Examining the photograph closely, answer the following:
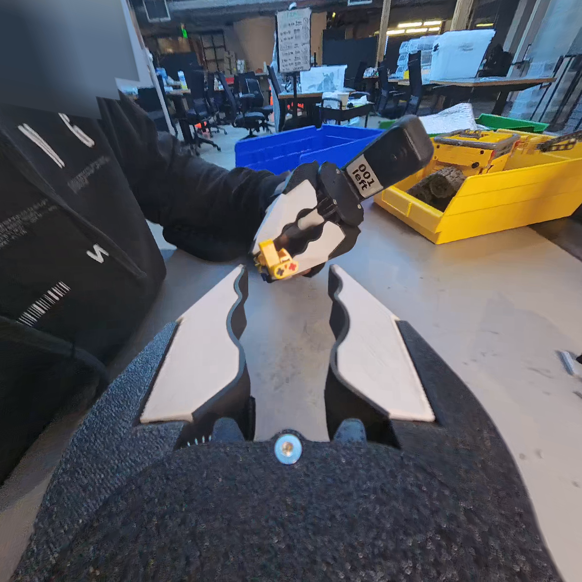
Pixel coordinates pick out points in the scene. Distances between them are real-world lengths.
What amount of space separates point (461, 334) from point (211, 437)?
264mm

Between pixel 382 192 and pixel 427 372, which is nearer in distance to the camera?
pixel 427 372

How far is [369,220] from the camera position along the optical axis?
44.4cm

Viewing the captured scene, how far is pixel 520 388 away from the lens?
20.2cm

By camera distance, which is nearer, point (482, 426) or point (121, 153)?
point (482, 426)

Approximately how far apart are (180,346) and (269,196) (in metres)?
0.278

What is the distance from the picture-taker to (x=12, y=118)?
196 mm

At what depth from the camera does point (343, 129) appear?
62.3 centimetres

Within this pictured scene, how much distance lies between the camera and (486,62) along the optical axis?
429.4 cm

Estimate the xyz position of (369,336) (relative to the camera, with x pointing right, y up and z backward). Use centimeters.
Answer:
(2.8, -1.6, -8.6)

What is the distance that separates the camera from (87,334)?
21.5 cm

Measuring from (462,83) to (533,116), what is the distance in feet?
9.766

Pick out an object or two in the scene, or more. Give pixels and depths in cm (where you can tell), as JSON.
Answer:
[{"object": "grey table", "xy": [472, 315], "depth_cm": 26.4}, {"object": "yellow bin", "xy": [491, 201], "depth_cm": 33.5}, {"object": "black sleeve", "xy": [195, 195], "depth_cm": 34.9}, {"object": "blue bin", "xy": [302, 148]}]

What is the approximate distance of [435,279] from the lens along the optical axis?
311 millimetres

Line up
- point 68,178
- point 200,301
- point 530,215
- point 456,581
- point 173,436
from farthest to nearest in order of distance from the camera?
point 530,215, point 68,178, point 200,301, point 173,436, point 456,581

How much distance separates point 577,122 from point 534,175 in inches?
217.64

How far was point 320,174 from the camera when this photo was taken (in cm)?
23.9

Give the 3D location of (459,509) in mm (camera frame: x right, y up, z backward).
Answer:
(30, -39, -43)
